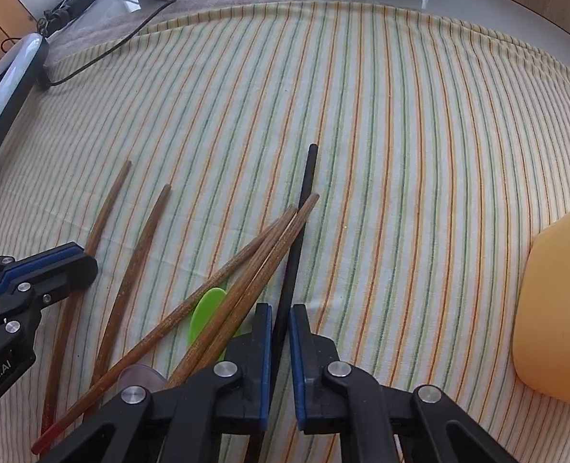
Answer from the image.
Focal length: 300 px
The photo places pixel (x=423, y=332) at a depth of 4.7 in.
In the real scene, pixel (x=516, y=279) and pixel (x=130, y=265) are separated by 8.0 in, point to point.
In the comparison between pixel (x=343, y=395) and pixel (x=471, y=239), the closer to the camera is pixel (x=343, y=395).
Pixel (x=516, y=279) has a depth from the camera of 4.7 in.
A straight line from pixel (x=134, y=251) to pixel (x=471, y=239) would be 6.8 in long.
